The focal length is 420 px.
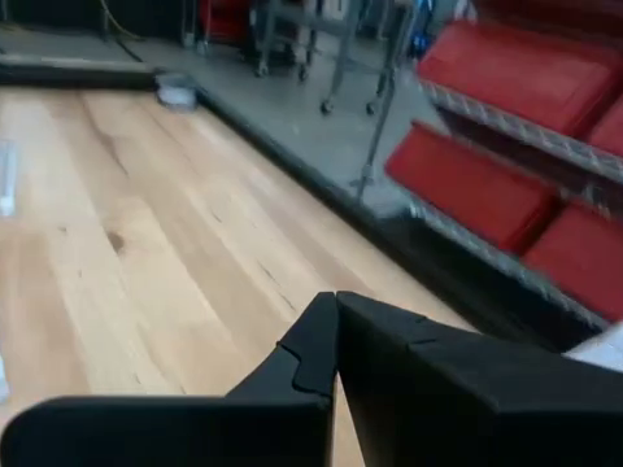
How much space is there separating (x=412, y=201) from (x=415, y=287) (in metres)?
1.12

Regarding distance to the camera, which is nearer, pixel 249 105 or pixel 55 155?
pixel 55 155

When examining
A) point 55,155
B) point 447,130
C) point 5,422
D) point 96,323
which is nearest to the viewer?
point 5,422

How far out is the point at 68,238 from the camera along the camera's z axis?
0.32 metres

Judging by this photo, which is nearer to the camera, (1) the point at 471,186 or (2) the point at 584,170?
(2) the point at 584,170

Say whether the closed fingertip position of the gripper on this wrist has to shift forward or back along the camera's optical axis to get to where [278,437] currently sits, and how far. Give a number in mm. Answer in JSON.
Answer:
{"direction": "back", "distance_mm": 75}

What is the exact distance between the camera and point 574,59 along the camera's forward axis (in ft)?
3.47

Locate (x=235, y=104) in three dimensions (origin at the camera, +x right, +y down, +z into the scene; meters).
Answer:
(-0.591, -1.005, 3.254)

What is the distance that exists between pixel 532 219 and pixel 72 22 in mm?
4738

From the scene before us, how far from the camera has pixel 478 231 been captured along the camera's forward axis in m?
1.25

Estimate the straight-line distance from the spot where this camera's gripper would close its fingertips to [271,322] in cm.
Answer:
18.9

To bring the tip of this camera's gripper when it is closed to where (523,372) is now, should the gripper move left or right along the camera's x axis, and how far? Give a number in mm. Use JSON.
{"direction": "right", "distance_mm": 22}

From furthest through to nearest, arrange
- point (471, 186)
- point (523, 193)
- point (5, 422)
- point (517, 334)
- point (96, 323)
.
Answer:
1. point (471, 186)
2. point (523, 193)
3. point (517, 334)
4. point (96, 323)
5. point (5, 422)

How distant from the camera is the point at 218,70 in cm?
405.4

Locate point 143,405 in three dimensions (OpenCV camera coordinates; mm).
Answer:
(-14, 14, 34)

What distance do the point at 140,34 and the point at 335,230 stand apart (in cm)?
487.7

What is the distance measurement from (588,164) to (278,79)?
3.66 meters

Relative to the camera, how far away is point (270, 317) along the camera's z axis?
29.6cm

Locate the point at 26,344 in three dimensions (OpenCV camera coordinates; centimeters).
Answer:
(-16.1, 6.3, 22.9)

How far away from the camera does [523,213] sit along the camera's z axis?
1184mm

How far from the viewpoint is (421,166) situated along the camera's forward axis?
1.44 m

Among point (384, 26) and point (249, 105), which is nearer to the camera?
point (249, 105)

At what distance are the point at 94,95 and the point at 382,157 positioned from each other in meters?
1.12

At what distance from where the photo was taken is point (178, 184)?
0.43 m

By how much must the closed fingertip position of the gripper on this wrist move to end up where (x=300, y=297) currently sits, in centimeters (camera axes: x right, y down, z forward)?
(-1.4, 3.0, 21.3)

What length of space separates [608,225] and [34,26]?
501.7 centimetres

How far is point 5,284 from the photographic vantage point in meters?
0.26
